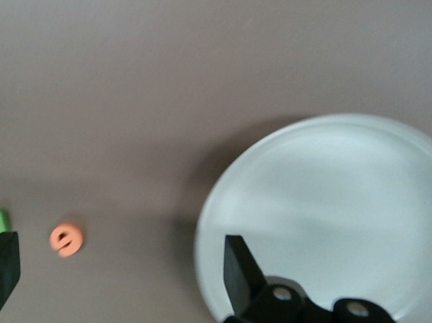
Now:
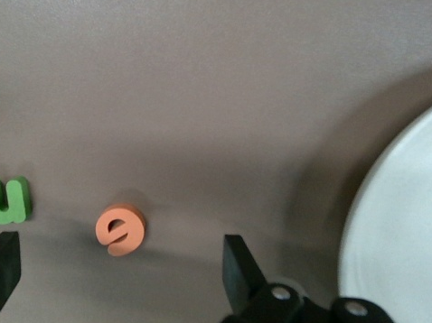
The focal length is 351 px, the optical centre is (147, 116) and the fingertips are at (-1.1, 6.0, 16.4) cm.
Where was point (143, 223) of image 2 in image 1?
[81, 234]
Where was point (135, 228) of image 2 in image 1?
[75, 237]
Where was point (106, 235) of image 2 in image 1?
[56, 243]
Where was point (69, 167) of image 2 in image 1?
[31, 200]
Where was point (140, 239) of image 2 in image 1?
[79, 245]
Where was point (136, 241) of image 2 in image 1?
[77, 246]
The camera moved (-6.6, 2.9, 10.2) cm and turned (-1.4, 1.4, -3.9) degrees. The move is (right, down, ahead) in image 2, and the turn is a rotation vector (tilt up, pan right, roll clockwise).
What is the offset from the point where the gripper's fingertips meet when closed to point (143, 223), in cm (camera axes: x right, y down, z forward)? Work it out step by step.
Match in image 1: (81, 234)
Lens distortion: small
Corrected for the turn = (81, 234) rotated by (1.4, -1.4, 3.9) degrees = (65, 220)
Parallax in x = 65 - 143 = -78 px
Pixels from centre = 65 - 147 = -82 px
Depth = (focal length · move right - pixels from centre · move ahead) / parallax = (351 · (-6.6) - (-82) · 10.2) / (-78) = (-2316.6 - (-836.4)) / (-78) = -1480.2 / (-78) = 19.0 cm
Right of the camera = (x - centre x) · depth / focal length = (143 - 147) · 19.0 / 351 = -0.2 cm
Down from the camera = (y - centre y) · depth / focal length = (223 - 116) · 19.0 / 351 = 5.8 cm
Offset = (right, down, depth) - fingertips = (-0.2, 5.8, 19.0) - (-1.1, 6.0, 16.4) = (0.9, -0.2, 2.6) cm
Between the fingers? no
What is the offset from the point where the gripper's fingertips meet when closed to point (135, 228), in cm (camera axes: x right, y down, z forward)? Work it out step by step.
Match in image 1: (75, 237)
Lens distortion: small
Corrected for the turn = (75, 237) rotated by (1.4, -1.4, 3.9) degrees = (59, 223)
Parallax in x = 59 - 135 = -76 px
Pixels from centre = 59 - 147 = -88 px
Depth = (focal length · move right - pixels from centre · move ahead) / parallax = (351 · (-6.6) - (-88) · 10.2) / (-76) = (-2316.6 - (-897.6)) / (-76) = -1419 / (-76) = 18.7 cm
Right of the camera = (x - centre x) · depth / focal length = (135 - 147) · 18.7 / 351 = -0.6 cm
Down from the camera = (y - centre y) · depth / focal length = (228 - 116) · 18.7 / 351 = 6.0 cm
Offset = (right, down, depth) - fingertips = (-0.6, 6.0, 18.7) - (-1.1, 6.0, 16.4) = (0.5, 0.0, 2.3) cm
Between the fingers? no
